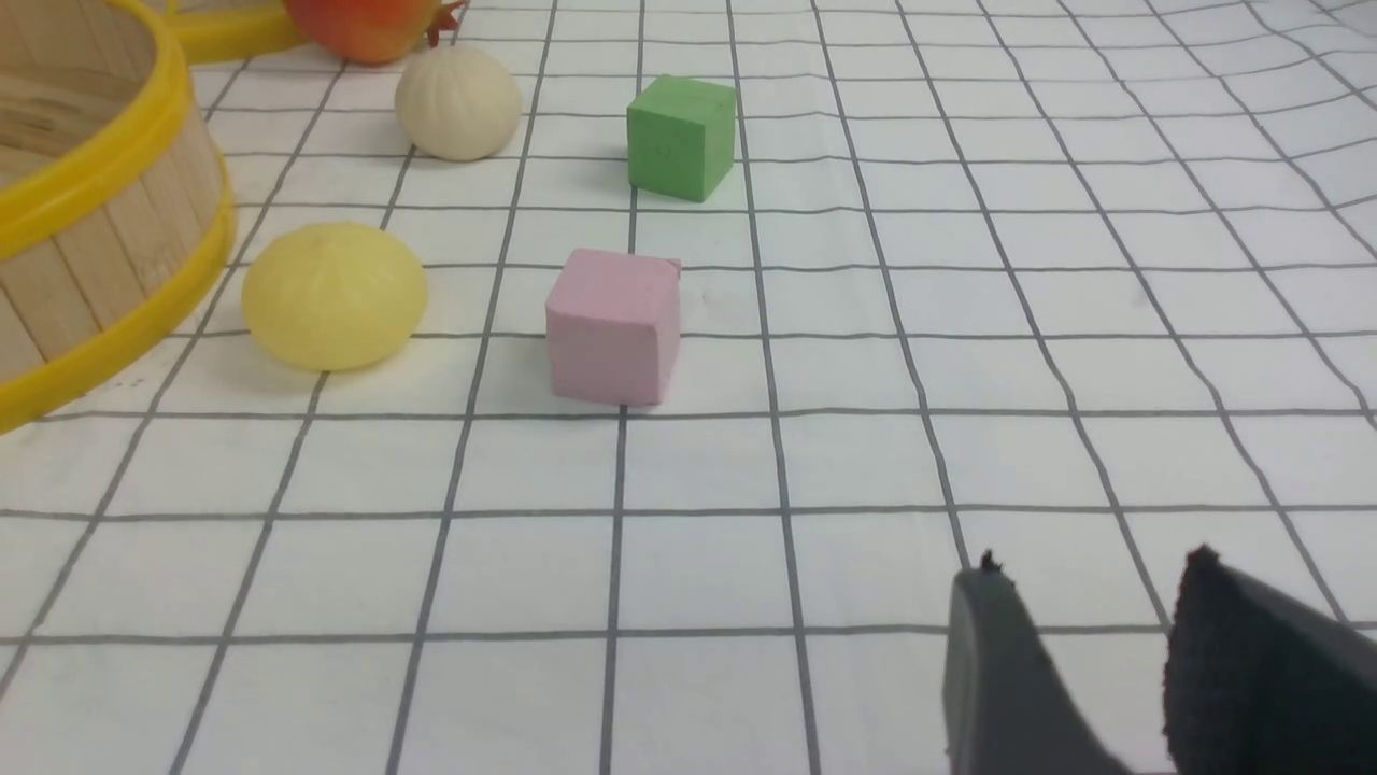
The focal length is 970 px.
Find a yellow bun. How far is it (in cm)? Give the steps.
Location: (337, 297)
Edge pixels: (331, 222), (338, 370)
Apparent size = √((338 - 331)² + (370 - 222)²) = 148 px
Real size ≈ 4.6 cm
Depth = focal length × real size / apparent size = 970 × 4.6 / 148 = 30.1 cm
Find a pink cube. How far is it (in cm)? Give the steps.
Location: (614, 297)
Edge pixels: (603, 402), (620, 255)
Apparent size = √((620 - 603)² + (402 - 255)²) = 148 px
Real size ≈ 4.6 cm
Depth = focal length × real size / apparent size = 970 × 4.6 / 148 = 30.1 cm
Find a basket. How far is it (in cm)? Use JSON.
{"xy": [116, 202], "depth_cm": 29.6}
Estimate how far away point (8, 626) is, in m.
0.24
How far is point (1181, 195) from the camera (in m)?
0.40
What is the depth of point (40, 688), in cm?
23.3
